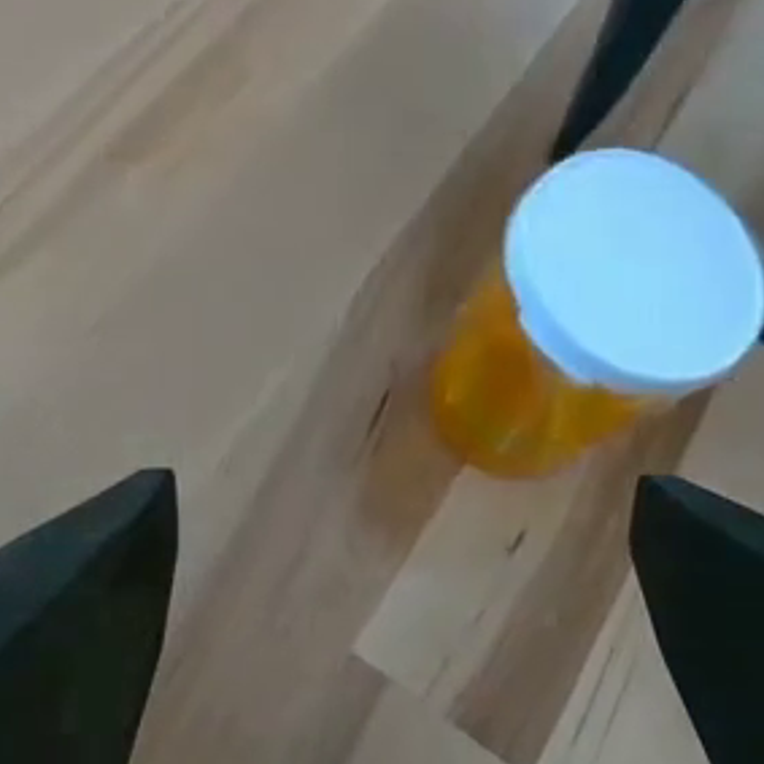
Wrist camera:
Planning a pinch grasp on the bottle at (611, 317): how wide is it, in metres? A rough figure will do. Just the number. 0.04
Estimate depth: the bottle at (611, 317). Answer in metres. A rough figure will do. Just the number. 0.14
